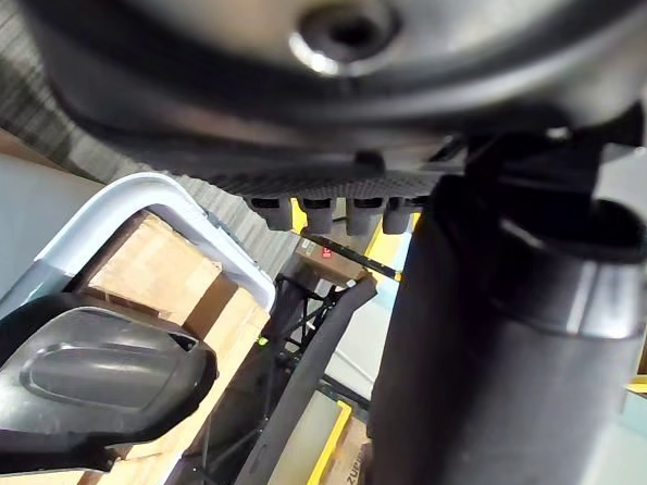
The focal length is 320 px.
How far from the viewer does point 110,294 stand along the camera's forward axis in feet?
1.04

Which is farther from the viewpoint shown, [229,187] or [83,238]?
[83,238]

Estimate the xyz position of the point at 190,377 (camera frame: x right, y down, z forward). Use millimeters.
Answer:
(-180, 186, 450)

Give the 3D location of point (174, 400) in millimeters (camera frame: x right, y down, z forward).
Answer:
(-197, 212, 439)

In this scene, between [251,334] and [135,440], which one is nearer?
[135,440]

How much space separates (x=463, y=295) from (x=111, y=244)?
13.46 inches

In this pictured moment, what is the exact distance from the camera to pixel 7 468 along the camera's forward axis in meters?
0.26

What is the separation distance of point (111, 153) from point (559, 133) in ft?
3.26

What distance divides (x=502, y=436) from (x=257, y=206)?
0.10 m

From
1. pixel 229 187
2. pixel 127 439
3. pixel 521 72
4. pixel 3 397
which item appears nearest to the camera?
pixel 521 72

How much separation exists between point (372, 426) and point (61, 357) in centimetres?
33.1

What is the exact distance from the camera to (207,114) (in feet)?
0.16

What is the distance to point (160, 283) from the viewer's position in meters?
0.36

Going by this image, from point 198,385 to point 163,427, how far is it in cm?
6.3

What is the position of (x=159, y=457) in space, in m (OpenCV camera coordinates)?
(-0.249, 0.327, 0.497)

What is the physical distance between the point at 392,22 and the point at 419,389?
51 millimetres

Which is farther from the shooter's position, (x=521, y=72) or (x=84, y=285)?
(x=84, y=285)

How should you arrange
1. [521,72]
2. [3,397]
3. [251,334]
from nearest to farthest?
[521,72]
[3,397]
[251,334]

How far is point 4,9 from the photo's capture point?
1.915ft

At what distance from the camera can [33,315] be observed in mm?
243

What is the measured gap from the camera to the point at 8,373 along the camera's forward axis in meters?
0.26

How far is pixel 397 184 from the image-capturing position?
0.07m

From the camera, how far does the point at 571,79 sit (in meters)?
0.04
